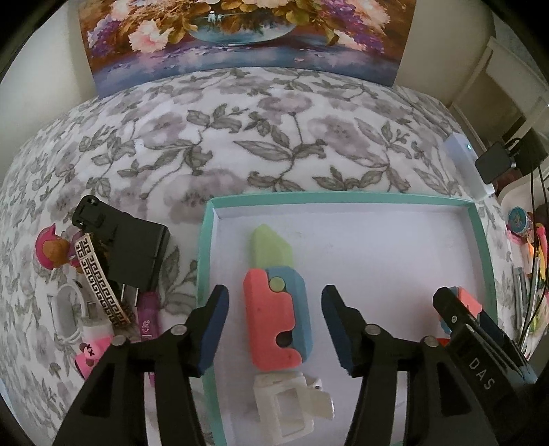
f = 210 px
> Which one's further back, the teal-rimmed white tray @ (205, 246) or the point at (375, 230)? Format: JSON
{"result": "point at (375, 230)"}
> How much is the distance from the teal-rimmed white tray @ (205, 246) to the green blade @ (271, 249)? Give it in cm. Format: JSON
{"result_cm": 4.6}
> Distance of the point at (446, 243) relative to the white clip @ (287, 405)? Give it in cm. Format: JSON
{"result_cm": 21.5}
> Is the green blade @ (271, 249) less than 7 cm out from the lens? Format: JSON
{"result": false}
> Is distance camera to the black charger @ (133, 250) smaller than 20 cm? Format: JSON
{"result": true}
